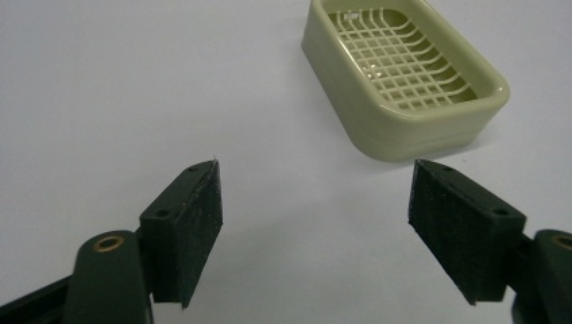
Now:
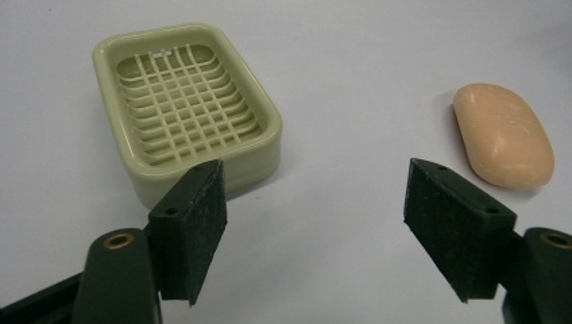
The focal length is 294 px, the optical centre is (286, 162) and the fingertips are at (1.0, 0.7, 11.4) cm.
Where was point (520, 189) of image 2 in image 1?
out of view
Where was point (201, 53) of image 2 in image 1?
[392, 18]
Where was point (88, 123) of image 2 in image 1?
[292, 69]
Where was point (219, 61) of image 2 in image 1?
[414, 26]
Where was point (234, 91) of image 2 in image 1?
[435, 55]
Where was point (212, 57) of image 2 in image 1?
[405, 22]
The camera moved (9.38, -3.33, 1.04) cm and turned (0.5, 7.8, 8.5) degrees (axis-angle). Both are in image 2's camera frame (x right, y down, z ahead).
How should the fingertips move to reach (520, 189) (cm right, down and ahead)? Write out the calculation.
Match in image 1: out of view, so can't triangulate
Depth by eye ≈ 18.5 cm
Right of the camera ≈ 14.9 cm
Down from the camera ≈ 1.7 cm
Offset = (right, down, depth) - fingertips = (14.9, 1.7, 18.5) - (1.0, 0.7, 11.4) = (13.9, 1.0, 7.1) cm
Between the fingers? no
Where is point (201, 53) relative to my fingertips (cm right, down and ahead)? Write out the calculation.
Match in image 1: (392, 18)
Lens distortion: small
Without the rotation = (392, 18) rotated by (-0.5, -7.8, -8.5) degrees = (327, 15)
Parallax in x = 327 - 201 = 126 px
Pixels from centre = 327 - 286 = 41 px
Depth = (focal length * move right - pixels from centre * move ahead) / parallax = (294 * 9.38 - 41 * 1.04) / 126 = (2757.72 - 42.64) / 126 = 2715.08 / 126 = 21.5 cm
Right of the camera = (x - centre x) * depth / focal length = (201 - 286) * 21.5 / 294 = -6.2 cm
Down from the camera = (y - centre y) * depth / focal length = (53 - 162) * 21.5 / 294 = -8.0 cm
Offset = (right, down, depth) - fingertips = (-6.2, -8.0, 21.5) - (1.0, 0.7, 11.4) = (-7.2, -8.7, 10.1) cm
Between the fingers? no
